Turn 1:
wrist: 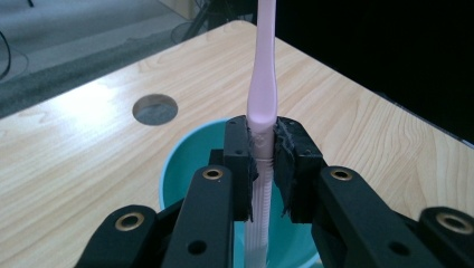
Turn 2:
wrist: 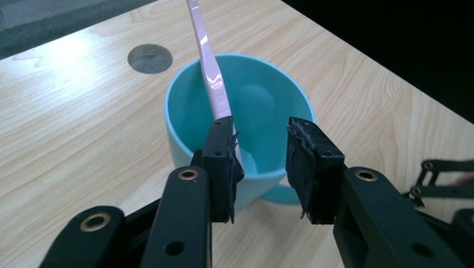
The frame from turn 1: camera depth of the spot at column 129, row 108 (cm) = 27.2
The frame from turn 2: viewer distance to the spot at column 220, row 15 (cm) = 35.6
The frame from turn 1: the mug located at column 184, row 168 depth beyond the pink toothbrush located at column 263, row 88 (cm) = 5.5
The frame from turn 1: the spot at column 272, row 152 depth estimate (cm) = 9.8
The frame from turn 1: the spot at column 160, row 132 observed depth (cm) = 25.8
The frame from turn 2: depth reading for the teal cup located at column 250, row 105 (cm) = 19.0
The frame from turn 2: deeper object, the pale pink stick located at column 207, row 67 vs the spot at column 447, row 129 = spot at column 447, row 129
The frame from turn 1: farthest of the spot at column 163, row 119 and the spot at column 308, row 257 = spot at column 163, row 119
